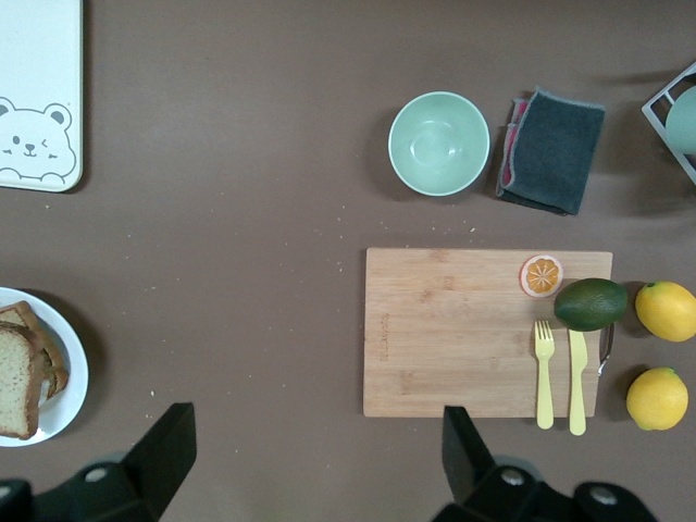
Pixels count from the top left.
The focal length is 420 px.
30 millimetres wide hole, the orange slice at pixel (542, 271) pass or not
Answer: no
